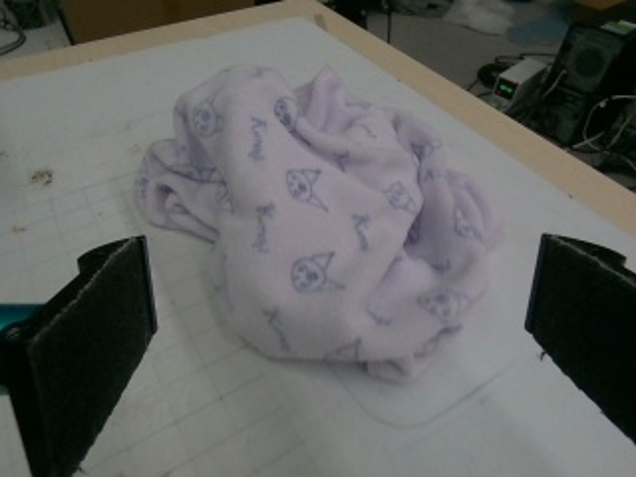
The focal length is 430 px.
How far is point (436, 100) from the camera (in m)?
0.424
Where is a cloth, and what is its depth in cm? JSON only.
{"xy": [301, 173], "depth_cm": 23.6}
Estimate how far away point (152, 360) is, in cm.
22.7
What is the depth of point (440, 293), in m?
0.214
